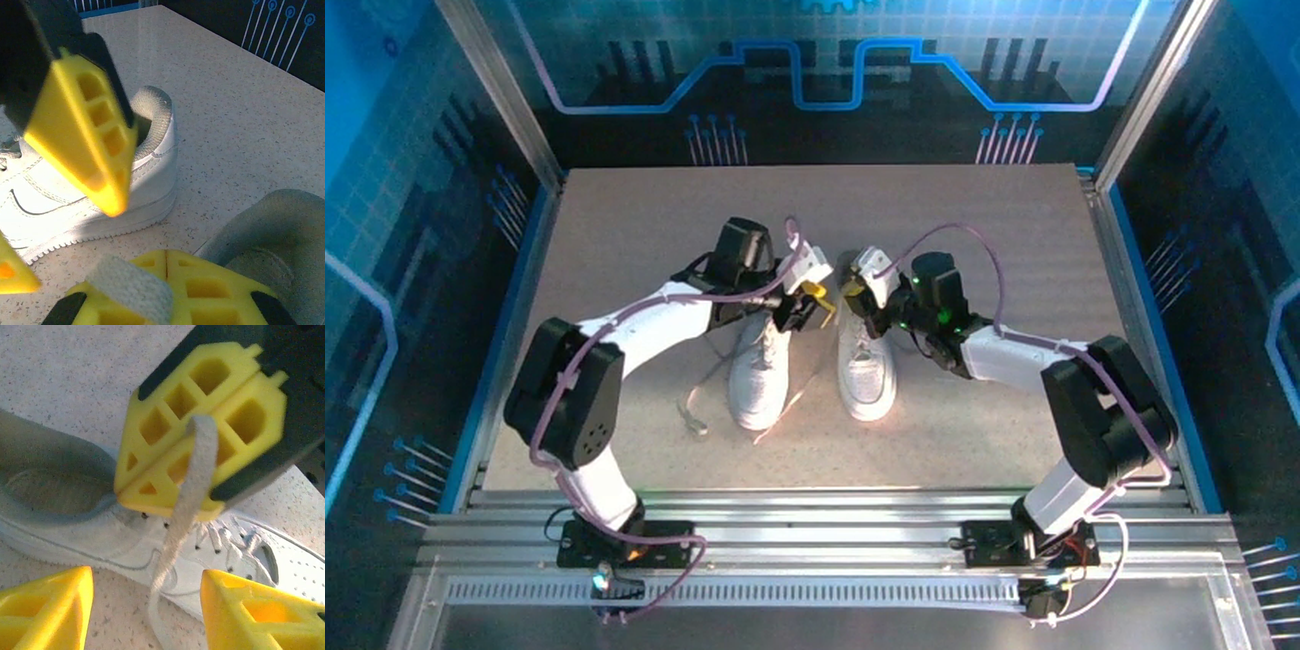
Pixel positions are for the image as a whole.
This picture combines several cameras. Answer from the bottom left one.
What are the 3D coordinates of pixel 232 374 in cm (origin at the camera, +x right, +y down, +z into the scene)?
(2.1, -3.4, 8.0)

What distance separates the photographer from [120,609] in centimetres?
20.3

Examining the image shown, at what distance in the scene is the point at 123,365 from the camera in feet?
1.130

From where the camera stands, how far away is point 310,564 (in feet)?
0.630

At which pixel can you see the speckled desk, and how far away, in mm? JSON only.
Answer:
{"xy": [62, 372], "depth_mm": 317}

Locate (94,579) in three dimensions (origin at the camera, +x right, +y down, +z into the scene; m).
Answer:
(-0.055, 0.075, 0.210)

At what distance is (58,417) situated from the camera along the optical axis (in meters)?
0.282

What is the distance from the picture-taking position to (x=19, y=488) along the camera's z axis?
0.221 metres

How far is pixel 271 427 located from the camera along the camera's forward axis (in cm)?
7.6

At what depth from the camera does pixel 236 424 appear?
85mm

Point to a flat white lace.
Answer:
(180, 522)

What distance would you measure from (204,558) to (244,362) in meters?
0.112

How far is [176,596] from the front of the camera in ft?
0.585

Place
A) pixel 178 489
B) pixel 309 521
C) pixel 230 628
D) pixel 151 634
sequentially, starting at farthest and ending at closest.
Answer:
1. pixel 309 521
2. pixel 151 634
3. pixel 178 489
4. pixel 230 628

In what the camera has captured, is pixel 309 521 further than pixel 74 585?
Yes

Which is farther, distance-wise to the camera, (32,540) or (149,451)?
(32,540)

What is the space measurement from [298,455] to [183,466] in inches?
1.34

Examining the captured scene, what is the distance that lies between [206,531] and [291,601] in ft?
0.280

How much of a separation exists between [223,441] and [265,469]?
0.015 meters
